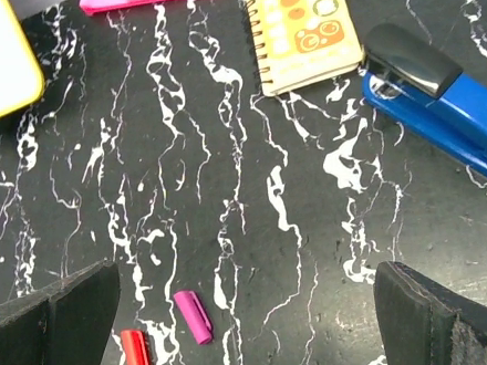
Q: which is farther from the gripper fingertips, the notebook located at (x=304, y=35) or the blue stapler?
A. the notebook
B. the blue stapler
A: A
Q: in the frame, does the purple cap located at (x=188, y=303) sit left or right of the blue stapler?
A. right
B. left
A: B
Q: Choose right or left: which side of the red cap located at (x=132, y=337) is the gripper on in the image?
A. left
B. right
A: B
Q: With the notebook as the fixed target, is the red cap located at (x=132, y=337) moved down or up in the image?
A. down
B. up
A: B
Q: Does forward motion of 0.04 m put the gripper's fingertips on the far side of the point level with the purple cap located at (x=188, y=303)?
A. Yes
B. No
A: B
